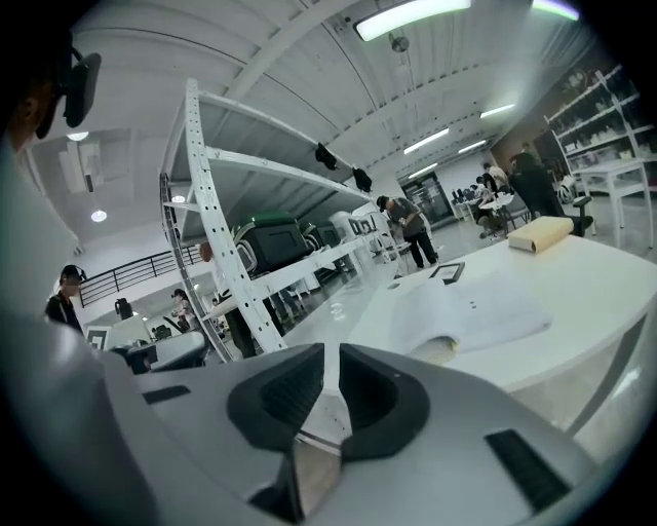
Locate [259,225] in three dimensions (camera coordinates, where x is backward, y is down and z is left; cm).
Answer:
(-53.3, -15.1, 26.9)

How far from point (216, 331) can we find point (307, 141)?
52.16 inches

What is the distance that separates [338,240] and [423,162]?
17.549ft

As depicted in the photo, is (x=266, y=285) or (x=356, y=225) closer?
(x=266, y=285)

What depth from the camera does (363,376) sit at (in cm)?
7.5

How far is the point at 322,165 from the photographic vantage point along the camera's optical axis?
1328 millimetres

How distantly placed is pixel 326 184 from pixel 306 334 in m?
0.90

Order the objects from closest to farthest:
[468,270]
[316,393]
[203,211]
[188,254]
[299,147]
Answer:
[316,393]
[203,211]
[468,270]
[299,147]
[188,254]

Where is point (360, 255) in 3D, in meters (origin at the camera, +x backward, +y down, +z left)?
(-2.214, -0.158, -0.422)

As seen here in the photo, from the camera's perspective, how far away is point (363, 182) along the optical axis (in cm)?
164.2

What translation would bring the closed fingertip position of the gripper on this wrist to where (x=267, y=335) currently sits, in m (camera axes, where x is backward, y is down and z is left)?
(-0.207, 0.101, 0.136)

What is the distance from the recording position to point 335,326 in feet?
2.62

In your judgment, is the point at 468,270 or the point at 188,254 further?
the point at 188,254

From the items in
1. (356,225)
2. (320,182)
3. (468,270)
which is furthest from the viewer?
(356,225)

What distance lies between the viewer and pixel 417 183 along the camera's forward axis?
4342mm

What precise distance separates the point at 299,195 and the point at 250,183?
15.22 inches

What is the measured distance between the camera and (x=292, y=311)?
286.2 cm

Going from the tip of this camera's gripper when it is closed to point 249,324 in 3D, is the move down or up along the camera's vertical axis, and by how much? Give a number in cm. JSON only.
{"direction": "down", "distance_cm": 7.1}

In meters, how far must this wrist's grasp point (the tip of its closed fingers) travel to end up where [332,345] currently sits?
0.58

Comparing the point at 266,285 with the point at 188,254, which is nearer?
the point at 266,285

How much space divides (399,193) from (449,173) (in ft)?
6.49

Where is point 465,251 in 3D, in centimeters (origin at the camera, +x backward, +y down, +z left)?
(-234.2, -28.0, -248.7)

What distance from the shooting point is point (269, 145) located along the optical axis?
0.82 m

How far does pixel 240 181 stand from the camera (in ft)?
1.71

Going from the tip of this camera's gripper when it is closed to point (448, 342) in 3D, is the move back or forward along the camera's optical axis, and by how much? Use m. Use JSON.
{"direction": "forward", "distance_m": 0.132}

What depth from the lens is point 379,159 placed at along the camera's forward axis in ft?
11.70

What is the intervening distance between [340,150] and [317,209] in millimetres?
2279
